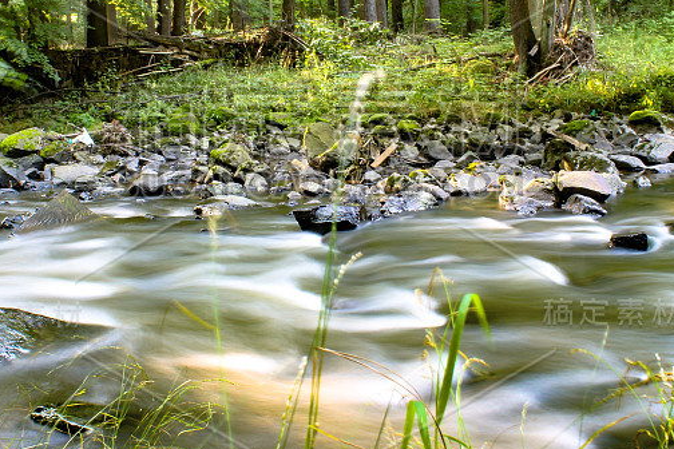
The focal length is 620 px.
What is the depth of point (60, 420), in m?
2.379
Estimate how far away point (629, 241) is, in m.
5.104
